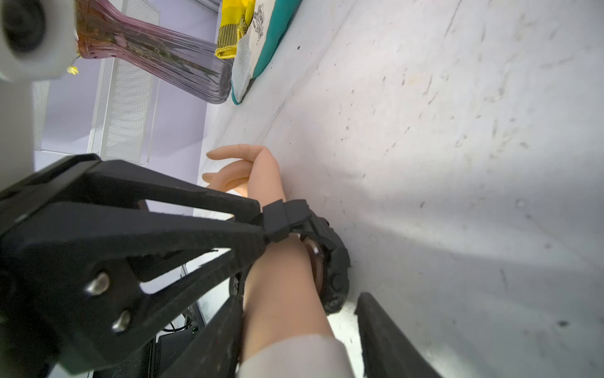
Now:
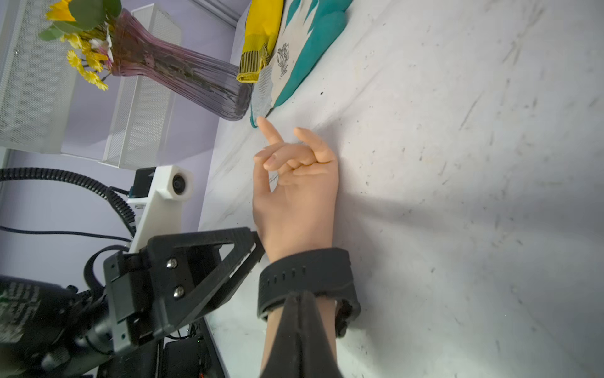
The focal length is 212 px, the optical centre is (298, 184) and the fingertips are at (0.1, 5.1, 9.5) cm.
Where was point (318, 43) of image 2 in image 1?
out of view
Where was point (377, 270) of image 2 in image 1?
[361, 219]
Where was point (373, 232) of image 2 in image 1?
[354, 179]
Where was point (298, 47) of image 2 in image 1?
[271, 3]
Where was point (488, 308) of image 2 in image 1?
[488, 233]
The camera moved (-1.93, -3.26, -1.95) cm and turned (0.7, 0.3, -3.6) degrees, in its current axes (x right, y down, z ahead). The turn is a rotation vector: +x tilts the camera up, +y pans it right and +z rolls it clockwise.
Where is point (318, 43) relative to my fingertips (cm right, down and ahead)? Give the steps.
In image 1: out of view, so can't triangulate
Depth by eye ≈ 23.6 cm
Right of the camera ≈ 2.3 cm
Down from the camera ≈ -14.7 cm
From the fingertips = (right, down, depth) - fingertips = (2.3, -14.7, 23.6) - (0.1, 5.1, 9.5) = (2.2, -19.8, 14.1) cm
Would closing now pinch that exact spot? no
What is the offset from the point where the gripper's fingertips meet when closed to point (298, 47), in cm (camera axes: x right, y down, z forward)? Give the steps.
In image 1: (271, 3)
Lens distortion: small
With the camera's turn undone = (271, 3) rotated by (-0.7, -0.3, 3.6) degrees = (281, 6)
Shift in y = 6 - 47 = -41 px
Pixels from centre = 6 - 184 = -178 px
Depth = (focal length * move down - pixels from centre * move ahead) / shift = (212 * (-3.26) - (-178) * (-1.95)) / (-41) = (-691.12 - 347.1) / (-41) = -1038.22 / (-41) = 25.3 cm
Right of the camera ≈ 0.0 cm
Down from the camera ≈ -15.3 cm
From the fingertips = (right, down, depth) - fingertips = (0.0, -15.3, 25.3) - (0.1, 5.1, 9.5) = (-0.1, -20.4, 15.8) cm
Would closing now pinch that exact spot? no
